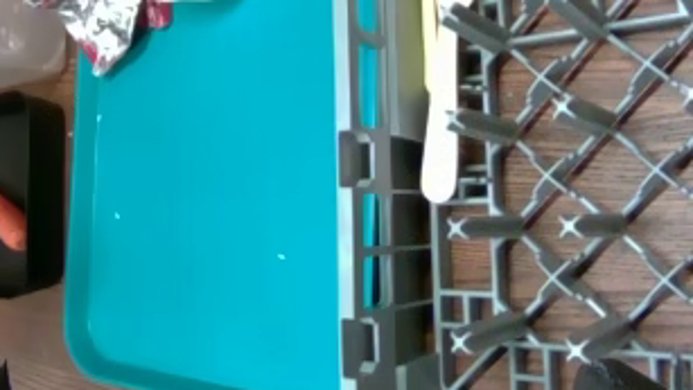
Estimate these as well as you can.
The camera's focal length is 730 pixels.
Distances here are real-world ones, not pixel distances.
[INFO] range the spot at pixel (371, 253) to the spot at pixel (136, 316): 11.2 in
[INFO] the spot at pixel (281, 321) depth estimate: 20.3 in
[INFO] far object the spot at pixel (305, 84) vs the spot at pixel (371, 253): the spot at pixel (305, 84)
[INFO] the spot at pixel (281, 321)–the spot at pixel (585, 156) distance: 9.2 in
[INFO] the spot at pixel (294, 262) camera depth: 20.1 in
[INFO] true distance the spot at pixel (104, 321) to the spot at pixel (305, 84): 10.8 in
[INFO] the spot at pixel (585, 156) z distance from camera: 16.0 in
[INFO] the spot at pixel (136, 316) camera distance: 23.4 in
